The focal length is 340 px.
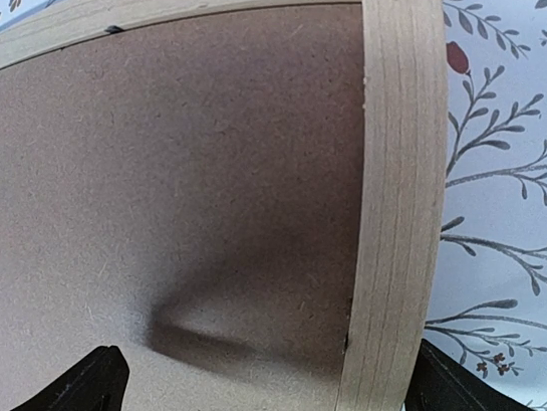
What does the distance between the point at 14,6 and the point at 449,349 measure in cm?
26.1

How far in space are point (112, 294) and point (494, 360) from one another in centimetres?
13.5

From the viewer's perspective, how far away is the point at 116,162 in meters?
0.11

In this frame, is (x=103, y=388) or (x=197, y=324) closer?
(x=103, y=388)

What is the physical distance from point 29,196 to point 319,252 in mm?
124

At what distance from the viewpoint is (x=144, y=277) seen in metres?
0.11

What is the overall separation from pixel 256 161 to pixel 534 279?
0.305 feet

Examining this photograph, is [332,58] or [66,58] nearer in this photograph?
[332,58]

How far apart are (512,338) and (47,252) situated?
0.18 meters

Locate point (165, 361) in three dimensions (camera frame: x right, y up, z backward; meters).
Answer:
(-0.038, -0.056, -0.111)

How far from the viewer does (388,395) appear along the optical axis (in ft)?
0.29

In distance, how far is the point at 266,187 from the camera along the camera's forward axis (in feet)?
0.31

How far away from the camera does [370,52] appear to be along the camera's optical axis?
0.256ft

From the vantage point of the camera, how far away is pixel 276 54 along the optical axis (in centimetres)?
8.8

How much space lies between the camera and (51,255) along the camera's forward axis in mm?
122

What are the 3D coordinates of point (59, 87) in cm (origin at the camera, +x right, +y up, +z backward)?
(-8.4, 4.6, -11.1)

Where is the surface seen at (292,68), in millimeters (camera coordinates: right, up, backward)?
(5, 37, -88)

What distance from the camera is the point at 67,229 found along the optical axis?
117 mm

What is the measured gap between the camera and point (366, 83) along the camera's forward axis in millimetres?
80

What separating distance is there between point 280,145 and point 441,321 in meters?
0.07
